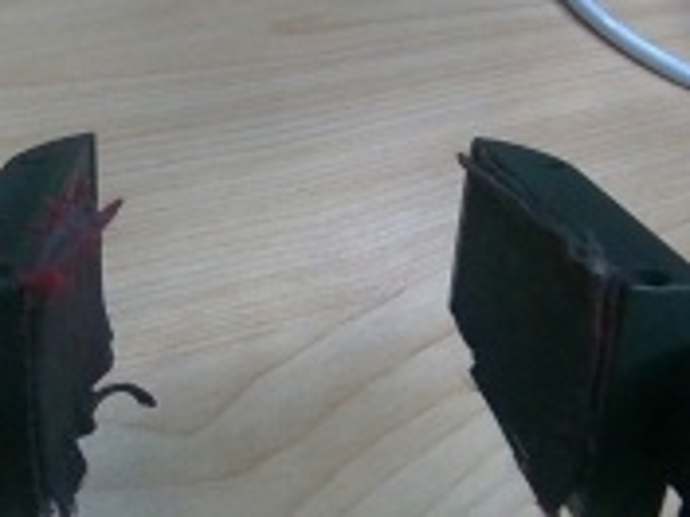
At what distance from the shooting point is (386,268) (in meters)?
0.20

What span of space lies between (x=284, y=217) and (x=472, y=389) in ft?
0.18

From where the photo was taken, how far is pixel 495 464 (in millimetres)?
174

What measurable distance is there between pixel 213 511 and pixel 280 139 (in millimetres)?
98

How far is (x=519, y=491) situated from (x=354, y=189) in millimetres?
78

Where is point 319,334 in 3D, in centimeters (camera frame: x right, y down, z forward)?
(-0.6, 1.6, 18.2)

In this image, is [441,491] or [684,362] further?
[441,491]

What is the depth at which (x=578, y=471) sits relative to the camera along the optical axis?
0.09 meters

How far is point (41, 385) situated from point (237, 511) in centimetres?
8.9

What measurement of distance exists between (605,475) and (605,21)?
21.3 centimetres

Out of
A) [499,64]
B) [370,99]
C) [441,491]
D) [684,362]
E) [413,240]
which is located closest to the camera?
[684,362]

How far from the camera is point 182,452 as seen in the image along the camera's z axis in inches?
6.26

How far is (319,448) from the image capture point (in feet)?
0.55

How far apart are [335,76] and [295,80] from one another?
1.2 cm

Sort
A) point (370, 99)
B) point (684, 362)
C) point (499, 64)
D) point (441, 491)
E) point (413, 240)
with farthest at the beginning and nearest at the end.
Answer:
1. point (499, 64)
2. point (370, 99)
3. point (413, 240)
4. point (441, 491)
5. point (684, 362)

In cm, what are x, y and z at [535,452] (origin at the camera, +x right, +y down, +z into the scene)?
(1.9, 2.0, 9.5)

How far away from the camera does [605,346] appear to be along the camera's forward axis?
82 mm

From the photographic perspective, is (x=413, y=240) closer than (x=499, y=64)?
Yes

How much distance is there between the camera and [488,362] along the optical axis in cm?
10.4

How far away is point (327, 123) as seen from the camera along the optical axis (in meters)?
0.22

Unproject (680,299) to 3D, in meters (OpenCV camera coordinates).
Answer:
(0.029, 0.003, 0.080)

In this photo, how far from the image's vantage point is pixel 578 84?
0.840ft

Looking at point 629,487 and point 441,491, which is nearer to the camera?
point 629,487
